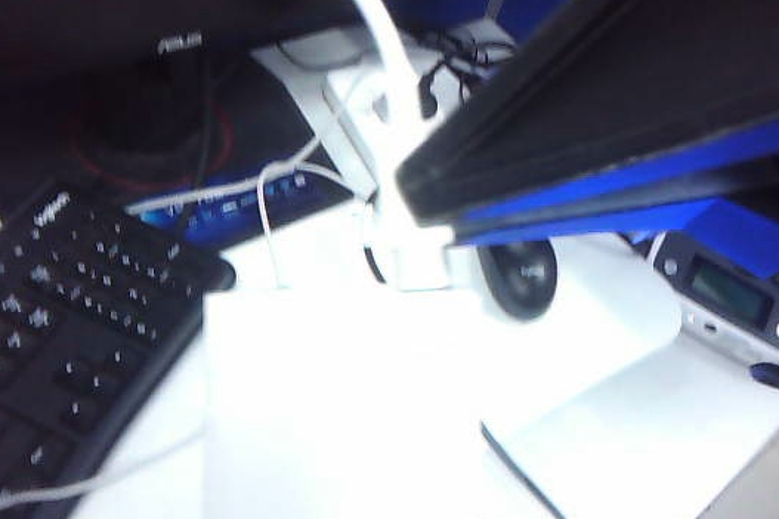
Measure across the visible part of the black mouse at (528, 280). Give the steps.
Physical span ≈ 5.6 cm
Endpoints: (487, 285), (556, 277)
Span in the image = sqrt((556 - 487)^2 + (285 - 277)^2) = 69 px
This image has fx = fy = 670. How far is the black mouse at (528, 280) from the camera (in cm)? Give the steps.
Depth = focal length * physical span / span in the image = 670 * 5.6 / 69 = 54.4 cm
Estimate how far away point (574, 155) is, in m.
0.091
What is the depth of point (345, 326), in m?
0.091
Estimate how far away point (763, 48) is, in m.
0.092
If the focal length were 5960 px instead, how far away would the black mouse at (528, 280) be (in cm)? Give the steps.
Depth = focal length * physical span / span in the image = 5960 * 5.6 / 69 = 483.7 cm
